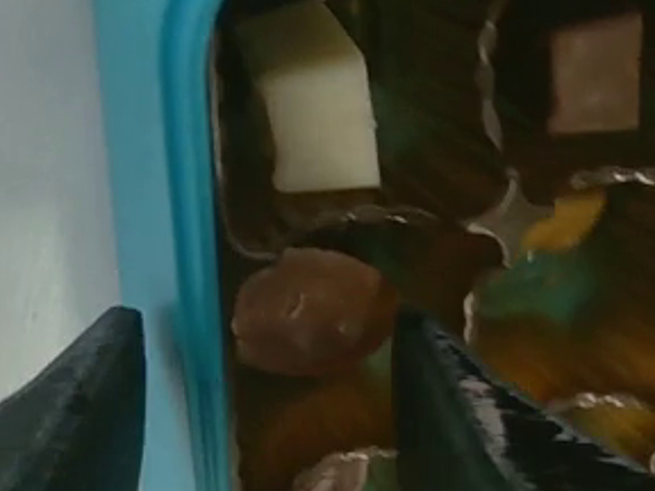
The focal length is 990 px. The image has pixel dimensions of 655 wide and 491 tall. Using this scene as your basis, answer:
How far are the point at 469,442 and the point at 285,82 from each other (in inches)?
2.38

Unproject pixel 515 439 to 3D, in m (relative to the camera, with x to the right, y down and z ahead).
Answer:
(0.017, 0.018, 0.094)

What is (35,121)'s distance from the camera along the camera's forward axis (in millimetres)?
160

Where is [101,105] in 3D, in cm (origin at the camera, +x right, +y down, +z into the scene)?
(-3.8, -2.4, 16.3)

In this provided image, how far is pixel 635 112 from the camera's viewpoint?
0.539 feet

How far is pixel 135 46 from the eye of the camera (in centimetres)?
12.3

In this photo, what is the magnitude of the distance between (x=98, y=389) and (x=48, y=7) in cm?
7.3

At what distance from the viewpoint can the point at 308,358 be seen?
0.547 feet

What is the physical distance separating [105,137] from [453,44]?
60 mm

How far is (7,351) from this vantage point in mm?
175

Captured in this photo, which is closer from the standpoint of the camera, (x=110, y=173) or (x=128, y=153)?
(x=128, y=153)

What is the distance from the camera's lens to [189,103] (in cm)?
11.1

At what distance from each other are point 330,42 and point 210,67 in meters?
0.03

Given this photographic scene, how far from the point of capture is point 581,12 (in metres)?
0.15

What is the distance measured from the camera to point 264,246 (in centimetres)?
14.6

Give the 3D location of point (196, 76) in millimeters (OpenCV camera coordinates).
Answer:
(-15, -19, 110)

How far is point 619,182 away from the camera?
0.562 ft

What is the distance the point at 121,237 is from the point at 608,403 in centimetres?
9.9
